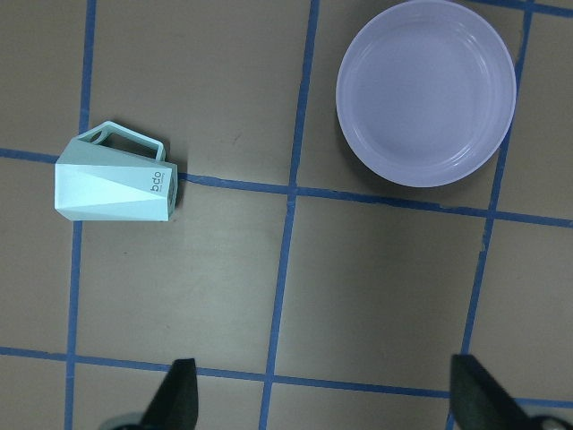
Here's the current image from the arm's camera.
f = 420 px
### the depth at the spot at pixel [462, 279]? Use inches. Digits only.
20.3

### the depth at the spot at pixel [552, 181]? Use inches. Digits only.
19.8

### the depth at the spot at pixel [136, 98]? Use inches. Digits only.
18.4

### the depth at the spot at pixel [416, 245]? Use inches. Digits only.
20.0

### the depth at the spot at pixel [329, 133]? Use inches. Digits only.
19.0

### the depth at the spot at pixel [436, 398]? Use inches. Digits only.
21.2

### How far away from the viewer does the spot at pixel [31, 378] sit? Use inches. Digits only.
20.1

### Measure how far the spot at pixel [462, 279] and the spot at pixel [329, 133] are from each other. Use inches. Digits only.
9.6

